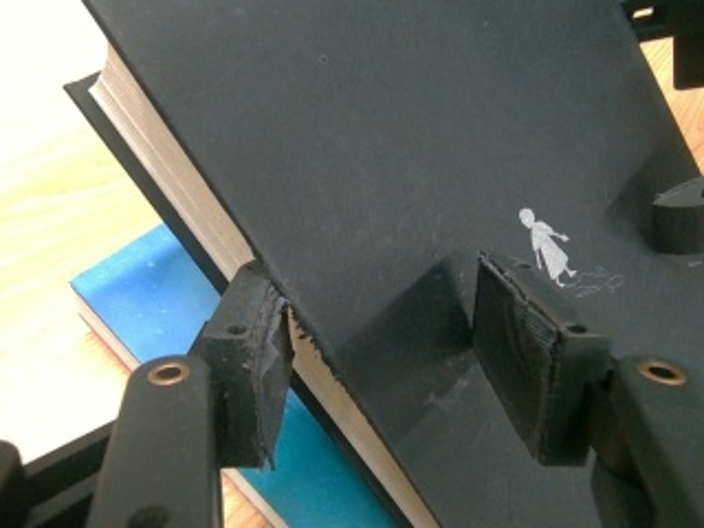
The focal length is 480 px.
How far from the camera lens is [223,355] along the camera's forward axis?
0.07 meters

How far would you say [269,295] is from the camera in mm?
86

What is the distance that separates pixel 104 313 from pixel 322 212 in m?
0.11

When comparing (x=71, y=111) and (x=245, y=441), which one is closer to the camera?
(x=245, y=441)

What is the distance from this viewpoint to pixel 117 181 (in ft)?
0.76

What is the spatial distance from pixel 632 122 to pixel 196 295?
0.16m

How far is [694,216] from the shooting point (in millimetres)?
132

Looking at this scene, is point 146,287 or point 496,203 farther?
point 146,287

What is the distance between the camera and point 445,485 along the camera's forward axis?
3.79 inches

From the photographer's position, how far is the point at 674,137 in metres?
0.17

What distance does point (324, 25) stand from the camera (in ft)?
0.32

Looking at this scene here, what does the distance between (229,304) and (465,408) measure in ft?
0.18

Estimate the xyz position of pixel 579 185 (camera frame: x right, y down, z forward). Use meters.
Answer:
(0.066, -0.023, 0.141)

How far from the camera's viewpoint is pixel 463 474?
0.324 feet

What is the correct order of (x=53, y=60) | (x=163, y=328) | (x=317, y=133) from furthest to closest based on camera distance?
(x=53, y=60), (x=163, y=328), (x=317, y=133)

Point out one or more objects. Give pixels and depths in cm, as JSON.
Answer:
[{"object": "cover", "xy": [438, 122], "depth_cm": 12.3}]

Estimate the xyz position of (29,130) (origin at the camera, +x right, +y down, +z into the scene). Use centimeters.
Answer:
(-16.2, -6.7, 23.2)

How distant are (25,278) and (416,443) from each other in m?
0.19
